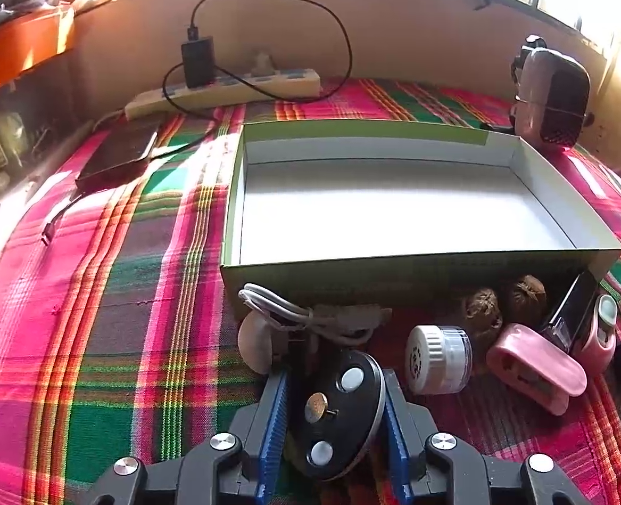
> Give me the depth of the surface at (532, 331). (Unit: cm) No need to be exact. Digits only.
12
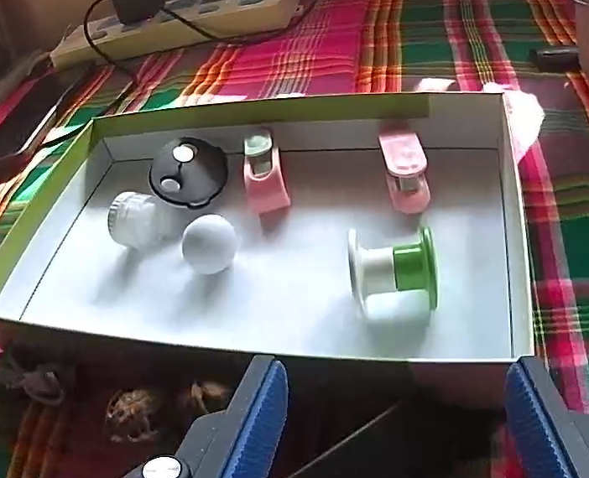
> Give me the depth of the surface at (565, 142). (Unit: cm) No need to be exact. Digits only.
25
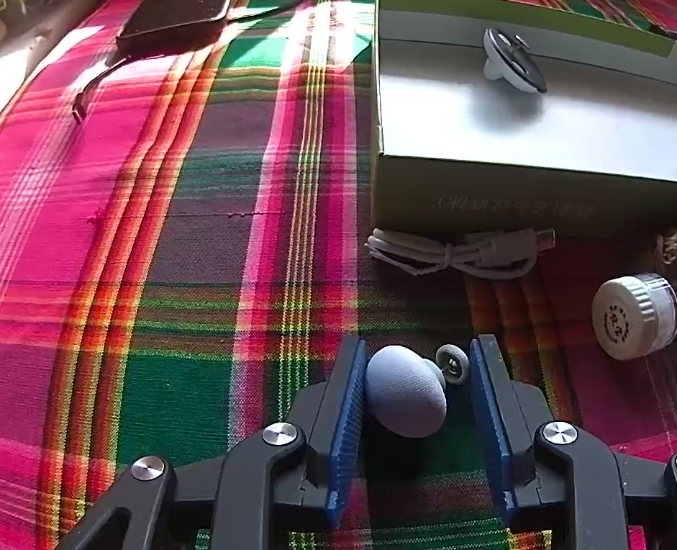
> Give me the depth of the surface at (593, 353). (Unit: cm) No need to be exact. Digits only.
13
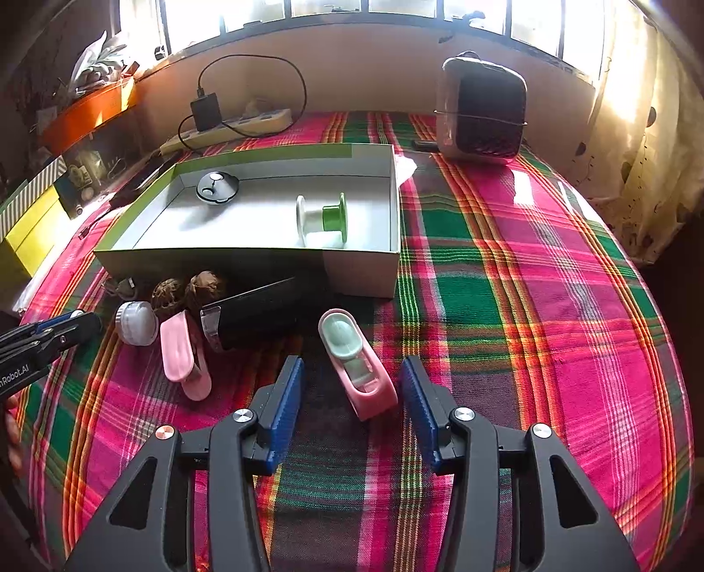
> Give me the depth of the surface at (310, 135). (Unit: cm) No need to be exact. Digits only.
34
